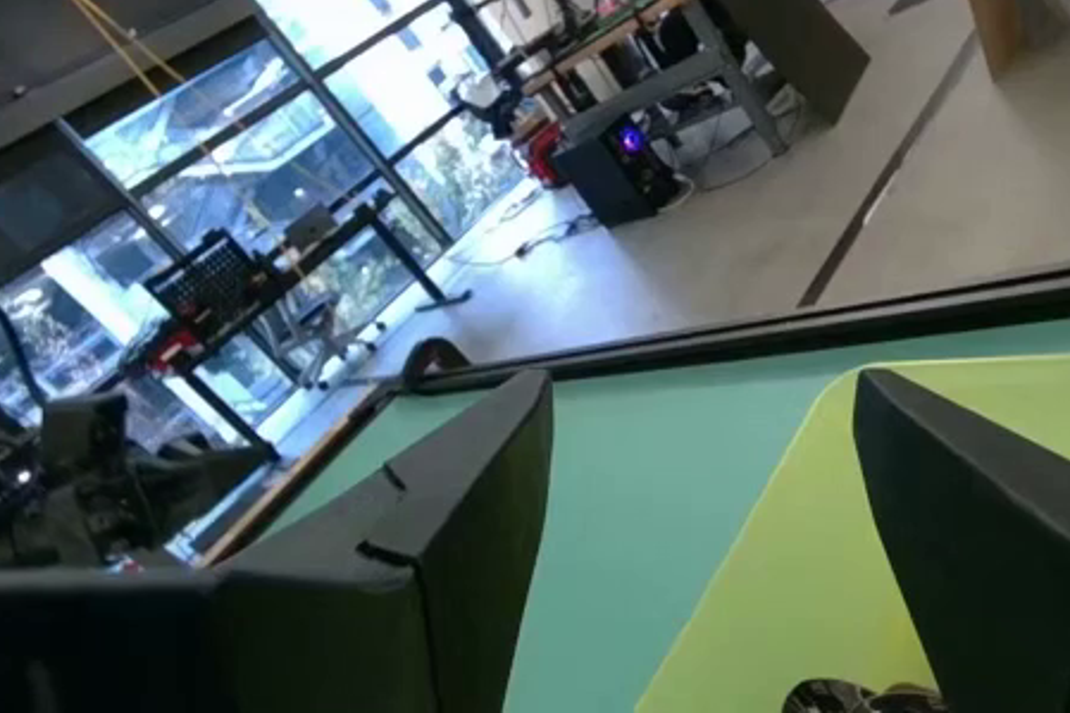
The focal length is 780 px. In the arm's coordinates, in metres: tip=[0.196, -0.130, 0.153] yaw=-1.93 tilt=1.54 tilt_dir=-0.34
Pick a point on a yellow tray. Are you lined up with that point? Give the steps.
Yellow tray: at (847, 535)
Where the gripper would land if lowered straight down: below the picture
Offset right in the picture: about -0.018 m
Offset up in the picture: about 0.122 m
Picture right, in the arm's axes = (cos(yaw), sin(yaw)) = (cos(-1.93), sin(-1.93)) = (-0.352, -0.936)
Picture up, in the arm's axes = (-sin(yaw), cos(yaw)) = (0.936, -0.352)
Move = offset right * picture right + offset up * picture up = -0.018 * (-0.352, -0.936) + 0.122 * (0.936, -0.352) = (0.121, -0.026) m
Goal = tip + move = (0.196, -0.130) + (0.121, -0.026) = (0.317, -0.156) m
Length of the move = sqrt(0.121^2 + (-0.026)^2) = 0.124 m
Lined up (within 0.02 m)? 0.124 >= 0.02, so no
